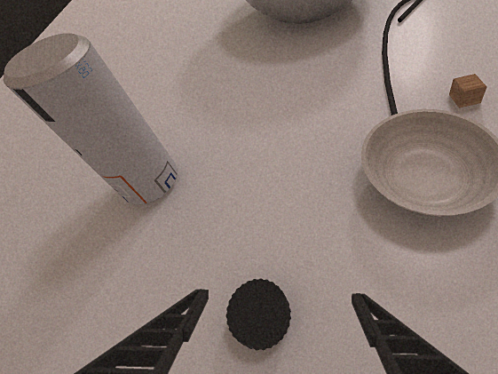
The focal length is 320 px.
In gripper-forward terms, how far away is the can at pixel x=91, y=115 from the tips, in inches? Approx. 3 inches.
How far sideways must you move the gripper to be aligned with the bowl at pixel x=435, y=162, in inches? Right: 5 inches.
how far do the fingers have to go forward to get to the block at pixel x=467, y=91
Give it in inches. Approx. 5 inches.
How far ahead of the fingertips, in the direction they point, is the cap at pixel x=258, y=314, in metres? Approx. 0.05 metres.
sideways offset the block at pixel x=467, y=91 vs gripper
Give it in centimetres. Right: 15 centimetres.
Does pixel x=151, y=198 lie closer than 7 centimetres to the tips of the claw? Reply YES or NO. NO.
